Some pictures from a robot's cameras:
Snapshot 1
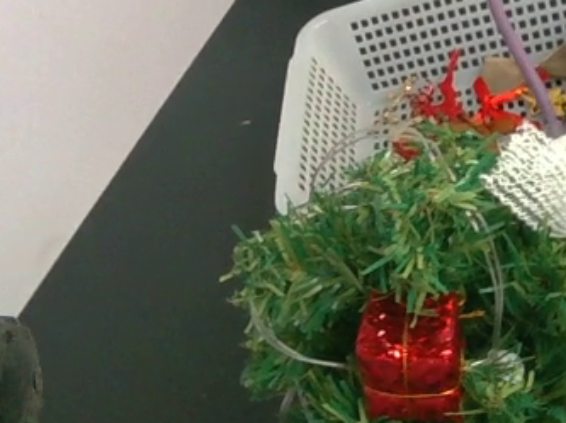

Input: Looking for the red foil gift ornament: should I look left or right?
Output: Right
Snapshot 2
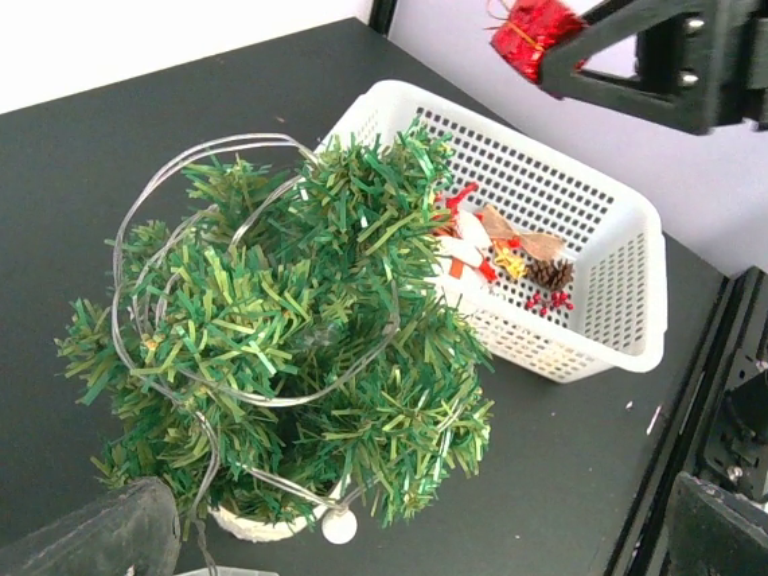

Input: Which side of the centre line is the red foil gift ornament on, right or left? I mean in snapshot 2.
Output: Right
